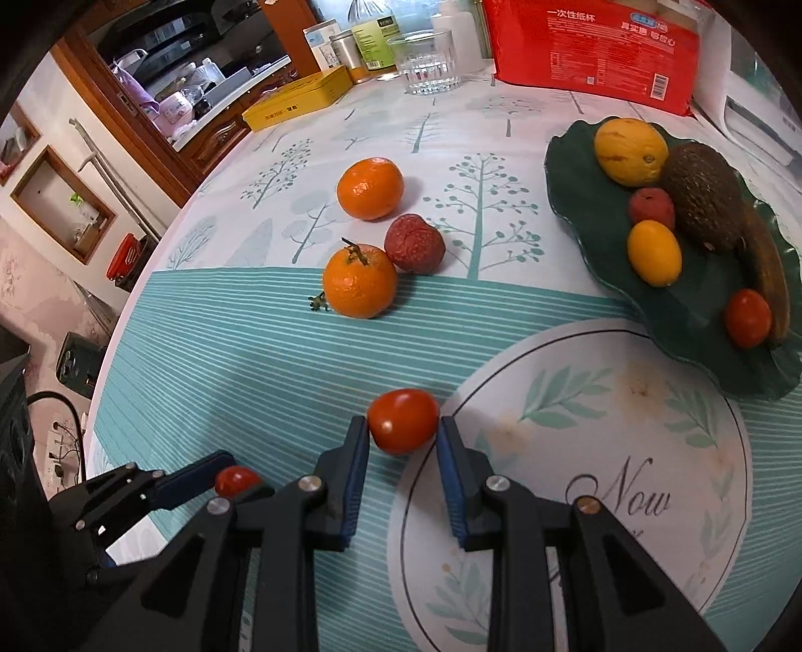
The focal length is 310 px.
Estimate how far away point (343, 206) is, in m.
0.189
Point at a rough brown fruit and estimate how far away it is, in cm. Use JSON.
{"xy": [413, 243], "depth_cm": 14.7}
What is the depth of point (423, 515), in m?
0.120
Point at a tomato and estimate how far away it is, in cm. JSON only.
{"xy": [402, 420], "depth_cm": 11.3}
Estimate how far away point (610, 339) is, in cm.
12.7
